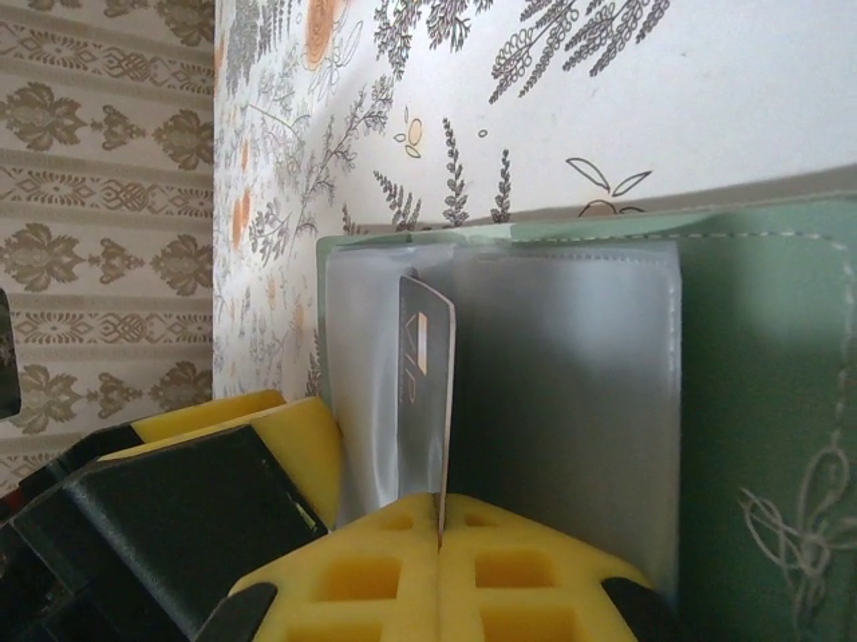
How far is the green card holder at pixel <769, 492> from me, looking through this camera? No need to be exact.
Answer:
~6cm
